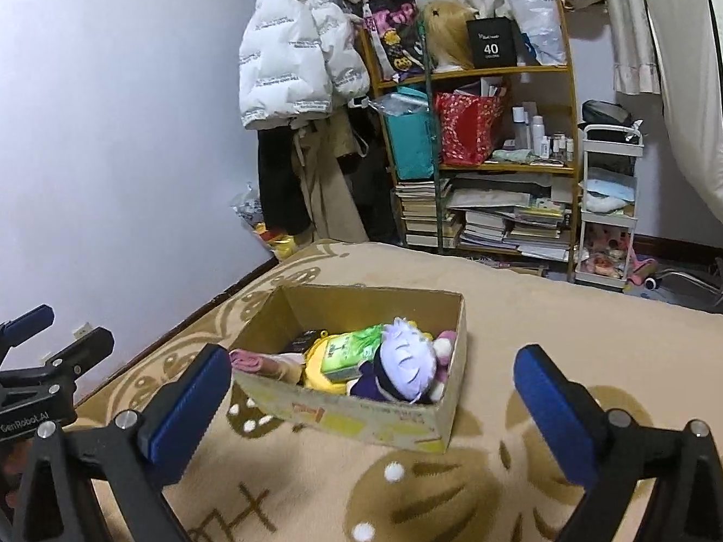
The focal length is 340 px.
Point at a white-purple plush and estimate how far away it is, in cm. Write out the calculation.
Pixel: (408, 359)
Edges: (386, 373), (432, 343)
Size in pixels = √((432 − 386)² + (373 − 343)²) = 55 px
Physical size ≈ 4.8 cm
Distance = focal length × physical size ÷ size in pixels = 340 × 4.8 ÷ 55 = 29.7 cm
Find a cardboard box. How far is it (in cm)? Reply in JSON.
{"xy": [291, 312], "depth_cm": 46.0}
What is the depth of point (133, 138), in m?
0.992
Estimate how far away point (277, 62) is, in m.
0.890
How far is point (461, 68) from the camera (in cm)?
98.6
